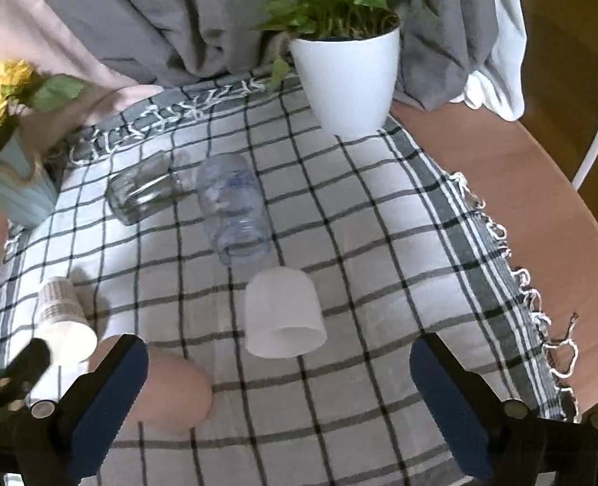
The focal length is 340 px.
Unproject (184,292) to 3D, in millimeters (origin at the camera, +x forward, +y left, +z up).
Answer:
(356, 124, -54)

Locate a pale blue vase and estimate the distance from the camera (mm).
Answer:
(11, 187), 383 mm

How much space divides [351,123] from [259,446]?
0.388m

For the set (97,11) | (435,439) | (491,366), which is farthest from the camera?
(97,11)

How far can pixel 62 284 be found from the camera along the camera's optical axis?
0.338 meters

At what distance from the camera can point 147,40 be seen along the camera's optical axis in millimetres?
420

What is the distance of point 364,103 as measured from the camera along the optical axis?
400 millimetres

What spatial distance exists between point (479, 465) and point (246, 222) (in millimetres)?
293

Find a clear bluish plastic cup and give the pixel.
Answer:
(235, 206)

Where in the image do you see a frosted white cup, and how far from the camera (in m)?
(285, 313), 0.267 m

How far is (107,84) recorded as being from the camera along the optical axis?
0.511 m

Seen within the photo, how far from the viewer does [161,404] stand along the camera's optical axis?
0.234m

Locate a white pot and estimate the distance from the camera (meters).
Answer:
(349, 81), 0.366 meters

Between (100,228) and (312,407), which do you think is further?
(100,228)

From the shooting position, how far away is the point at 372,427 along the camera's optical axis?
0.256 m

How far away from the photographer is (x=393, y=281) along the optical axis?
1.076 feet

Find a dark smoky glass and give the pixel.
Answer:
(142, 190)

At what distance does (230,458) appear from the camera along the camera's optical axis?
0.839ft

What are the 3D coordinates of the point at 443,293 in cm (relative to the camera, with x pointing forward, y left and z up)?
(31.1, -14.0, -4.9)

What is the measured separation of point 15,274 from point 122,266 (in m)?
0.236

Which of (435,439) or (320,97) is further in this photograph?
(320,97)

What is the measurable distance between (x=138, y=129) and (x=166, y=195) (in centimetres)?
19.2

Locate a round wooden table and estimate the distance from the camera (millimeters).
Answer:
[553, 215], 340 millimeters
